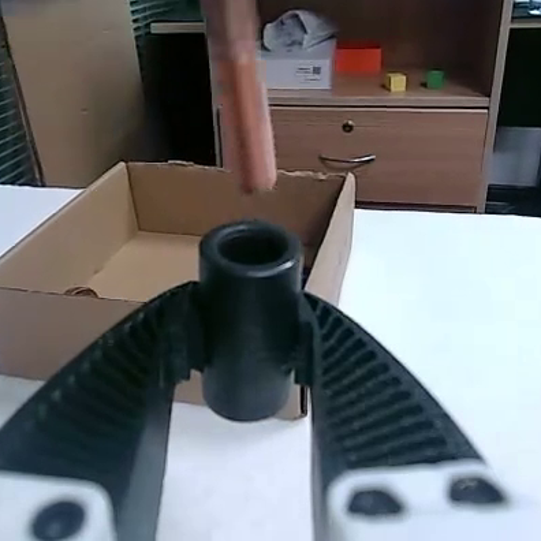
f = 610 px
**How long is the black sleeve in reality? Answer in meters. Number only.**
0.043

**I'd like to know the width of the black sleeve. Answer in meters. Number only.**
0.021

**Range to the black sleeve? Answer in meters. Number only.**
0.123

